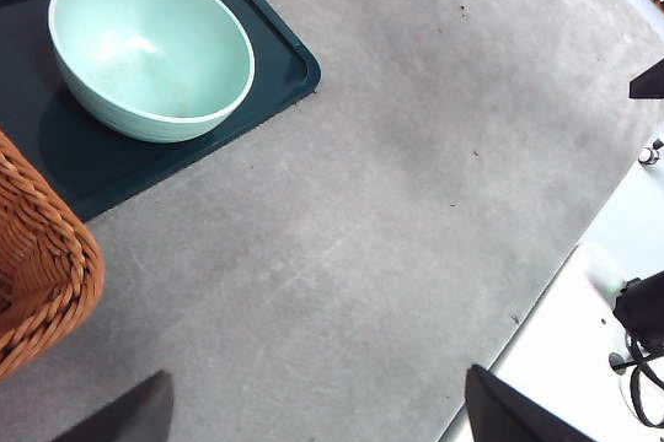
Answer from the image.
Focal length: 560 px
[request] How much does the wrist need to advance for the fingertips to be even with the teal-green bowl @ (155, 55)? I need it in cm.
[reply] Roughly 31.5 cm ahead of the tips.
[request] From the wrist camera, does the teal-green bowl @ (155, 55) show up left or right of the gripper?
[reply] Left for the teal-green bowl @ (155, 55).
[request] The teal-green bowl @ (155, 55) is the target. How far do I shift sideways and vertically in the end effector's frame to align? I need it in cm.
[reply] Move 11.9 cm left and 6.1 cm up.
